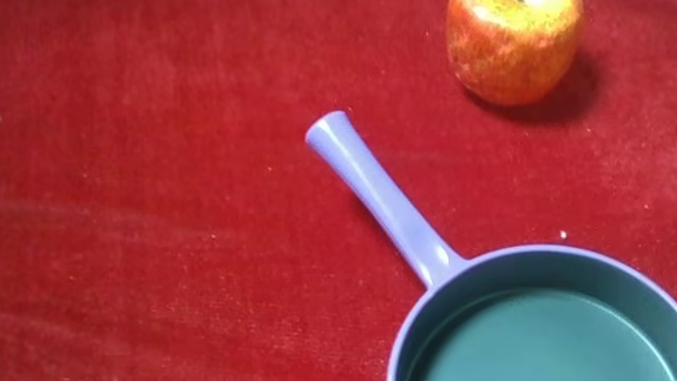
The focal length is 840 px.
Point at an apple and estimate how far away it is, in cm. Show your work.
Location: (515, 11)
Edge pixels: (446, 27), (582, 27)
Apparent span = 582 - 446 = 136 px
Physical span ≈ 7.1 cm
Depth = focal length × physical span / apparent span = 840 × 7.1 / 136 = 43.9 cm
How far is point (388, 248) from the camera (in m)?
0.436
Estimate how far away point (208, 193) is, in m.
0.450
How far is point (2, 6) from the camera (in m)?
0.512
